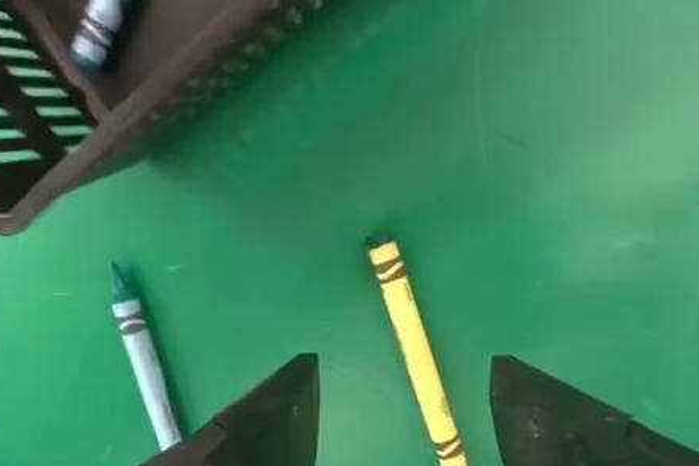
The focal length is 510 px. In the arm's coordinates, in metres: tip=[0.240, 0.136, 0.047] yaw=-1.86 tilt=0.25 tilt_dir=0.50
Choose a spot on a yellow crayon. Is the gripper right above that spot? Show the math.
Yellow crayon: pixel (417, 362)
Where the gripper would land: (422, 323)
Gap right in the picture ≈ 0.000 m
Gap up in the picture ≈ -0.013 m
Picture right, in the arm's axes = (cos(yaw), sin(yaw)) = (cos(-1.86), sin(-1.86)) = (-0.285, -0.958)
Picture up, in the arm's axes = (-sin(yaw), cos(yaw)) = (0.958, -0.285)
Move = gap right · picture right + gap up · picture up = 0.000 · (-0.285, -0.958) + (-0.013) · (0.958, -0.285) = (-0.012, 0.004) m
Target = tip + move = (0.240, 0.136) + (-0.012, 0.004) = (0.228, 0.140) m
Length of the move = √((-0.012)² + 0.004²) = 0.013 m
Lined up (within 0.02 m)? 0.013 < 0.02, so yes
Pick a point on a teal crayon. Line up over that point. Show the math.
Teal crayon: pixel (142, 353)
Where the gripper would land: (422, 323)
Gap right in the picture ≈ -0.097 m
Gap up in the picture ≈ -0.015 m
Picture right, in the arm's axes = (cos(yaw), sin(yaw)) = (cos(-1.86), sin(-1.86)) = (-0.285, -0.958)
Picture up, in the arm's axes = (-sin(yaw), cos(yaw)) = (0.958, -0.285)
Move = gap right · picture right + gap up · picture up = -0.097 · (-0.285, -0.958) + (-0.015) · (0.958, -0.285) = (0.013, 0.097) m
Target = tip + move = (0.240, 0.136) + (0.013, 0.097) = (0.253, 0.233) m
Length of the move = √(0.013² + 0.097²) = 0.098 m
Lined up to begin with (within 0.02 m)? 0.098 ≥ 0.02, so no
